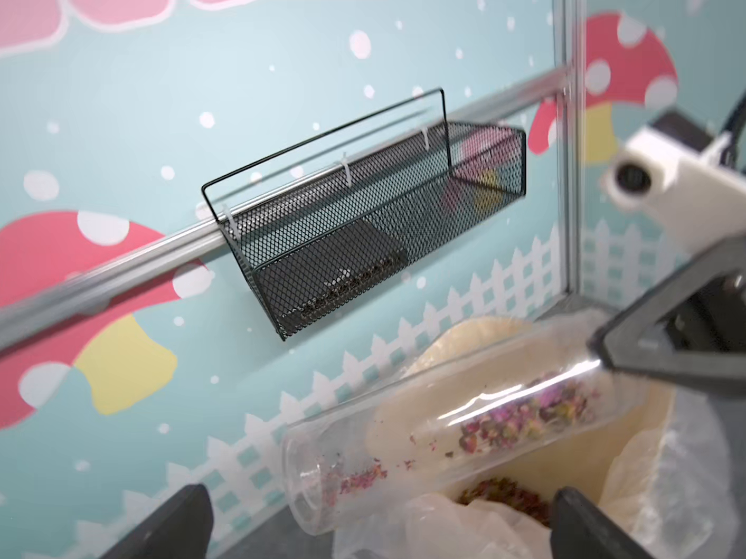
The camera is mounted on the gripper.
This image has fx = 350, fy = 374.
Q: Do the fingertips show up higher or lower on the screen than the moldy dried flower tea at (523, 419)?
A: lower
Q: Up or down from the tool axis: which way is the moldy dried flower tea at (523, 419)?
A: down
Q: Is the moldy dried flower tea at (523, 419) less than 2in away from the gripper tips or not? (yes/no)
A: no
